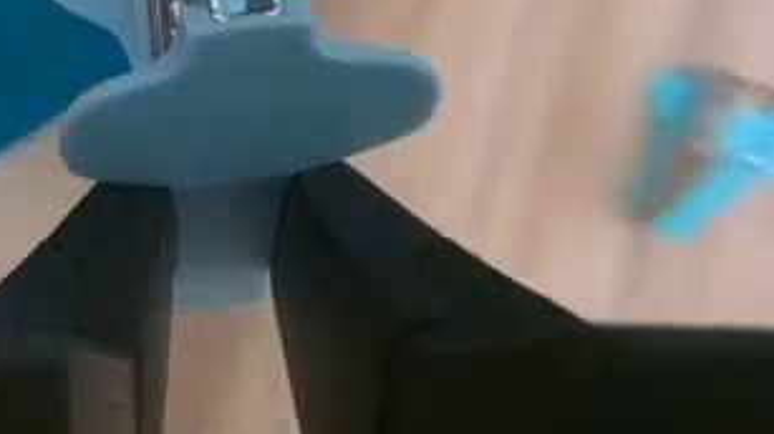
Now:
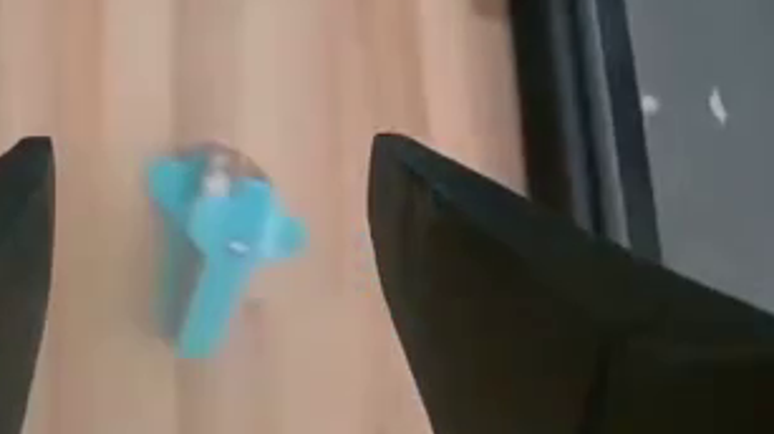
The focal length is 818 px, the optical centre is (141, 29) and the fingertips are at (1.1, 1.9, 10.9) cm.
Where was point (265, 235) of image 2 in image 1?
out of view
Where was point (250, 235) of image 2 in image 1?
[768, 154]
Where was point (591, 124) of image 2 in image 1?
out of view
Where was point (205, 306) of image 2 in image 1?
[695, 200]
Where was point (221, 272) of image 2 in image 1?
[726, 175]
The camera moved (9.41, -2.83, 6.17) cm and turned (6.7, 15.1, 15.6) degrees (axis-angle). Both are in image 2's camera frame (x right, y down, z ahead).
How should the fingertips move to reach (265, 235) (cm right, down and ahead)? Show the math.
Match in image 1: out of view, so can't triangulate
Depth ≈ 20.7 cm
Right of the camera = (x - centre x) * depth / focal length = (265 - 141) * 20.7 / 818 = 3.1 cm
Down from the camera = (y - centre y) * depth / focal length = (235 - 29) * 20.7 / 818 = 5.2 cm
From the fingertips = (right, down, depth) - fingertips = (3.1, 5.2, 20.7) - (1.1, 1.9, 10.9) = (2.0, 3.3, 9.8) cm
Is that point where the fingertips would close? no
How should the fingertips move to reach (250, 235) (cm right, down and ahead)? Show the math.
Match in image 1: (768, 154)
Lens distortion: small
Without the rotation = (768, 154) rotated by (-6.7, -15.1, -15.6) degrees = (505, 103)
Parallax in x = 505 - 250 = 255 px
Pixels from centre = 505 - 141 = 364 px
Depth = (focal length * move right - pixels from centre * move ahead) / parallax = (818 * 9.41 - 364 * 6.17) / 255 = (7697.38 - 2245.88) / 255 = 5451.5 / 255 = 21.4 cm
Right of the camera = (x - centre x) * depth / focal length = (250 - 141) * 21.4 / 818 = 2.9 cm
Down from the camera = (y - centre y) * depth / focal length = (235 - 29) * 21.4 / 818 = 5.4 cm
From the fingertips = (right, down, depth) - fingertips = (2.9, 5.4, 21.4) - (1.1, 1.9, 10.9) = (1.8, 3.5, 10.5) cm
Is that point where the fingertips would close? no
